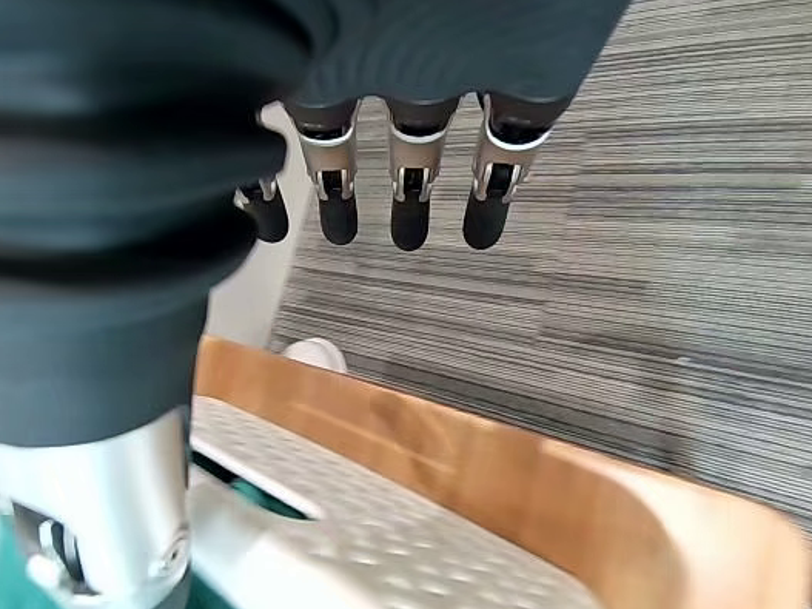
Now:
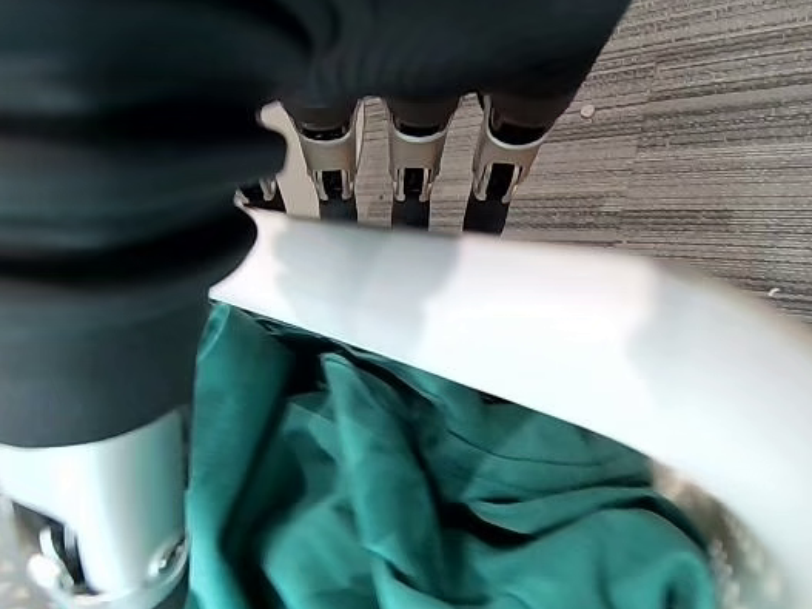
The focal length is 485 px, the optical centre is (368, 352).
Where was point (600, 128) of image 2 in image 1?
[536, 193]
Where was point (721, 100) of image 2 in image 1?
[642, 180]
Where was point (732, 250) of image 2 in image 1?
[647, 318]
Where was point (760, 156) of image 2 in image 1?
[674, 234]
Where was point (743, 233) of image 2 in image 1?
[658, 304]
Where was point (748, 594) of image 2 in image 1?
out of view
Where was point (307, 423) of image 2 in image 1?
hidden
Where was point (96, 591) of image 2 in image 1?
on the gripper
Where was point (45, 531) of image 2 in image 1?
on the gripper
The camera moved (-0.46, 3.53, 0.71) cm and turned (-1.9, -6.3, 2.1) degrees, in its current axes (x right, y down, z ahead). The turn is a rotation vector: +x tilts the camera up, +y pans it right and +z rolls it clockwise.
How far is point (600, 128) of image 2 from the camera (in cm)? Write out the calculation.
Same point in image 1: (536, 193)
Lens distortion: small
With the camera's turn undone = (536, 193) rotated by (1.9, 6.3, -2.1) degrees = (594, 160)
Disparity in y = 160 - 128 = 32 px
Pixels from centre = 160 - 352 = -192 px
Depth = (focal length * move down - pixels from centre * move ahead) / disparity = (485 * 3.53 - (-192) * 0.71) / 32 = (1712.05 - (-136.32)) / 32 = 1848.37 / 32 = 57.8 cm
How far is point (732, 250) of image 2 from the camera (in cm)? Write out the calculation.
Same point in image 1: (647, 318)
Lens distortion: small
With the camera's turn undone = (647, 318) rotated by (1.9, 6.3, -2.1) degrees = (722, 287)
Disparity in y = 287 - 250 = 37 px
Pixels from centre = 287 - 352 = -65 px
Depth = (focal length * move down - pixels from centre * move ahead) / disparity = (485 * 3.53 - (-65) * 0.71) / 37 = (1712.05 - (-46.15)) / 37 = 1758.2 / 37 = 47.5 cm
